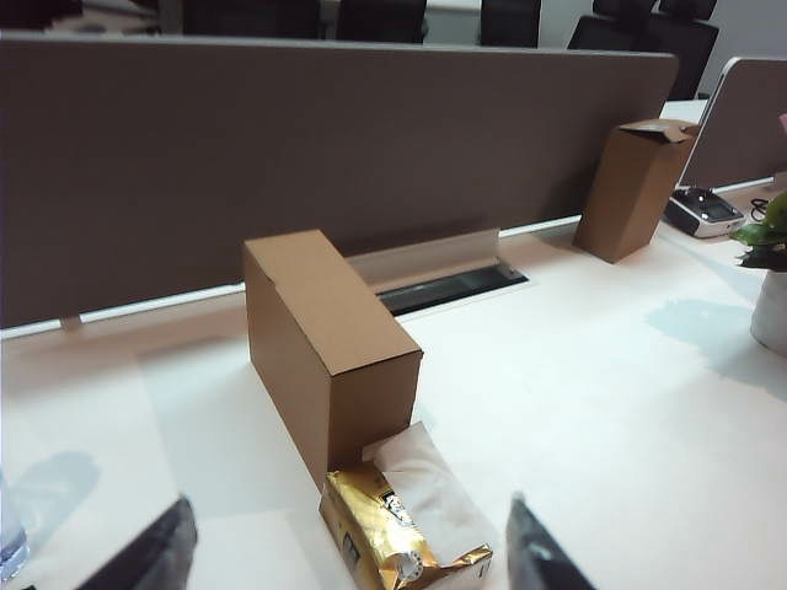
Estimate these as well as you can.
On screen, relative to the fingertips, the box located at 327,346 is higher.
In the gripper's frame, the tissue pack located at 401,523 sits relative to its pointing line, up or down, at 321 mm down.
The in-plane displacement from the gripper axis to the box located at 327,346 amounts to 61 mm left and 194 mm down.
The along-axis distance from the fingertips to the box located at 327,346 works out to 340 mm.
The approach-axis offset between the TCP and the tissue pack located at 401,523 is 260 mm.
